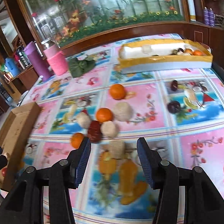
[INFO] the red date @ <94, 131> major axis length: 4 centimeters.
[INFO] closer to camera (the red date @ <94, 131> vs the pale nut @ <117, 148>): The pale nut.
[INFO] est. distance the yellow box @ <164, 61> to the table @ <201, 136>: 21 centimeters.
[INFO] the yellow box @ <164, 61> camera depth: 27 centimeters.
